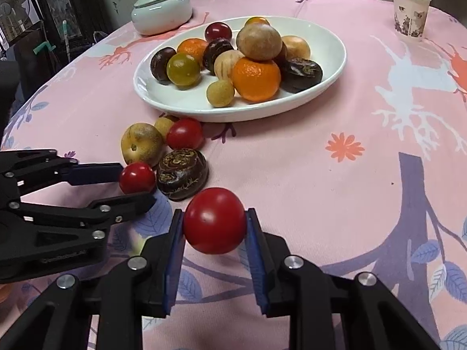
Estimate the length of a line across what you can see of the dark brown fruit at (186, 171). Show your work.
Real size ≈ 4.1 cm
Edge pixels: (157, 184), (207, 163)
Size in the image = √((207 - 157)² + (184 - 163)²) = 54 px
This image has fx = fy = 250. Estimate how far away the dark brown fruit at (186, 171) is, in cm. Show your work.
Depth = focal length × real size / size in the image = 250 × 4.1 / 54 = 19.0 cm
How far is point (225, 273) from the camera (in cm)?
14.2
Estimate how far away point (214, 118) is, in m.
0.203
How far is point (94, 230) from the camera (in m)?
0.120
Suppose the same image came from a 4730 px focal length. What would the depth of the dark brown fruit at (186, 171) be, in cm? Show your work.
Depth = focal length × real size / size in the image = 4730 × 4.1 / 54 = 359.1 cm
